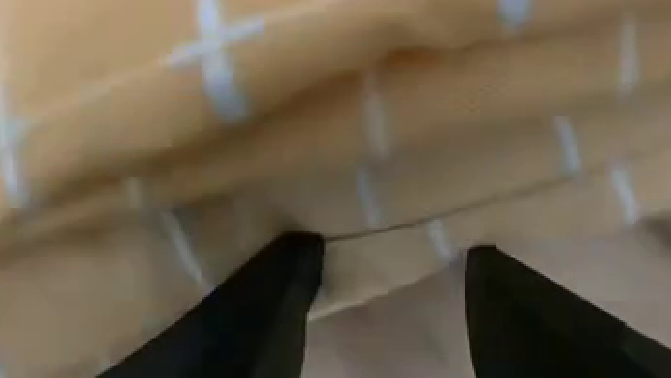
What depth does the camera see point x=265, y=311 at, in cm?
Point x=265, y=311 lies at roughly 7.7 centimetres from the camera.

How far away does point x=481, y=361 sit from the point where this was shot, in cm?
Looking through the camera, point x=481, y=361 is about 9.7 centimetres away.

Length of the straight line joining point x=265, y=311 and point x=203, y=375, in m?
In the real scene, point x=265, y=311 and point x=203, y=375 are separated by 0.016 metres, point to point.

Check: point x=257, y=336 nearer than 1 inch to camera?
no

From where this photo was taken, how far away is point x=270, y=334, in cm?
Measured from the camera, point x=270, y=334 is 7.2 centimetres away.

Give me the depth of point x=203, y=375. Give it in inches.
In this image, the depth of point x=203, y=375 is roughly 2.4 inches.

